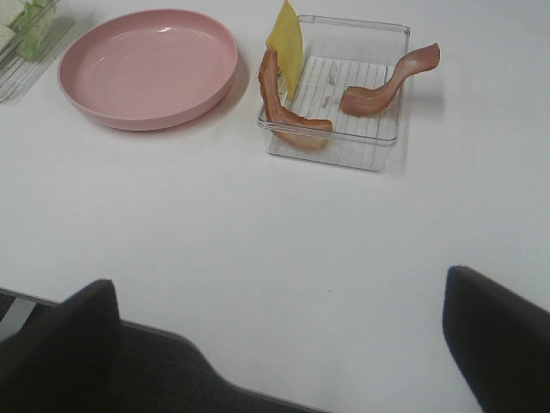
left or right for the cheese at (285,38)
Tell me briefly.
The cheese at (285,38) is positioned to the gripper's right.
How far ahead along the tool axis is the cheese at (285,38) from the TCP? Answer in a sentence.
Moving straight along its axis, the tool tip reaches the level of the cheese at (285,38) after 37.7 centimeters.
